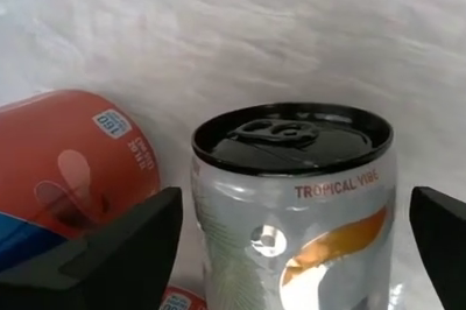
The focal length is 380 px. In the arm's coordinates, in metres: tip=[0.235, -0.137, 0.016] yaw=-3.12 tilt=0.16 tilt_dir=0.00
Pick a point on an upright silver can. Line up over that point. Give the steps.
Upright silver can: pixel (292, 229)
Where the gripper would land: (293, 202)
Error right in the picture: about 0.001 m
Error up in the picture: about 0.007 m, after correcting for the viewing angle (in raw pixels, the point is below the landing spot)
Picture right, in the arm's axes = (cos(yaw), sin(yaw)) = (cos(-3.12), sin(-3.12)) = (-1.000, -0.022)
Picture up, in the arm's axes = (-sin(yaw), cos(yaw)) = (0.022, -1.000)
Move = error right * picture right + error up * picture up = 0.001 * (-1.000, -0.022) + 0.007 * (0.022, -1.000) = (-0.001, -0.007) m
Target = tip + move = (0.235, -0.137) + (-0.001, -0.007) = (0.234, -0.144) m
Distance to move = sqrt((-0.001)^2 + (-0.007)^2) = 0.007 m
Lined up to begin with (within 0.02 m)? 0.007 < 0.02, so yes
